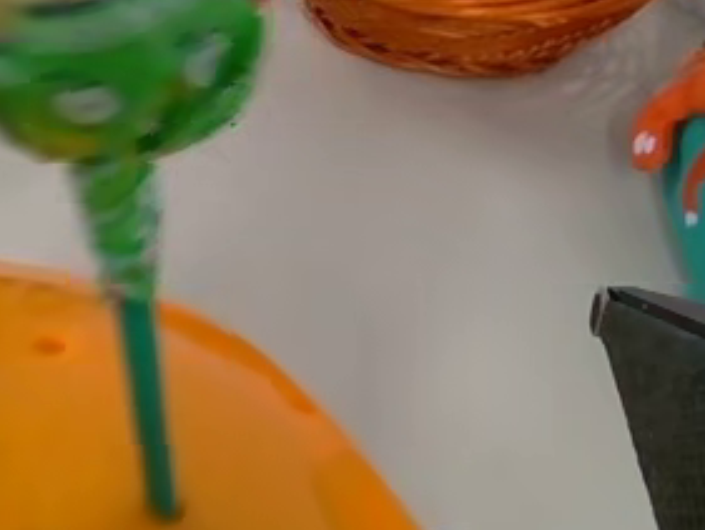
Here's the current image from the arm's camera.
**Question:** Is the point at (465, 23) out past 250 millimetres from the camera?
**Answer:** yes

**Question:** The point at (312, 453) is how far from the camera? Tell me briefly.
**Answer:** About 140 millimetres from the camera.

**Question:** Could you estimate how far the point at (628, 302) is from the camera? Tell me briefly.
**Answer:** Roughly 105 millimetres.

